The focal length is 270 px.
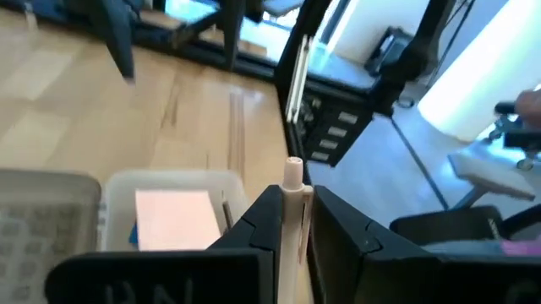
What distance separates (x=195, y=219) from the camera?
0.278m

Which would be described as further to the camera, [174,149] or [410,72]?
[410,72]

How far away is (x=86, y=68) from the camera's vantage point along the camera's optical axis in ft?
1.299

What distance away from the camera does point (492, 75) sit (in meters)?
2.695

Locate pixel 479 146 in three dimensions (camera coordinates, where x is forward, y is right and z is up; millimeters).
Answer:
(3097, 2363, 95)

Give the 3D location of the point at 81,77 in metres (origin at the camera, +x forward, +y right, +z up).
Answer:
(0.380, -0.269, 0.109)

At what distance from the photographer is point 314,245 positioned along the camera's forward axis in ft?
0.318

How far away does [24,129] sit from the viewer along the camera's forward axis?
0.295 metres

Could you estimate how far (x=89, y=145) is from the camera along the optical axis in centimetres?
31.1

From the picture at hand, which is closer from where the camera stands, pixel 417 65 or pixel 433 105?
pixel 417 65

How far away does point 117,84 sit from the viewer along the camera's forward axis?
39.6cm

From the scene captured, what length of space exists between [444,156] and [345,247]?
116.92 inches

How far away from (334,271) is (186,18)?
2.123 feet

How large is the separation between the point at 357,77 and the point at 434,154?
3.989 ft

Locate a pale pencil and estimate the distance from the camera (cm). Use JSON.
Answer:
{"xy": [294, 203], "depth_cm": 10.2}

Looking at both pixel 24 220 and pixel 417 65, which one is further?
pixel 417 65

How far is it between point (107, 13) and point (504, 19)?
11.231 ft

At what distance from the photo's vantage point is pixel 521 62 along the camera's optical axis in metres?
2.536
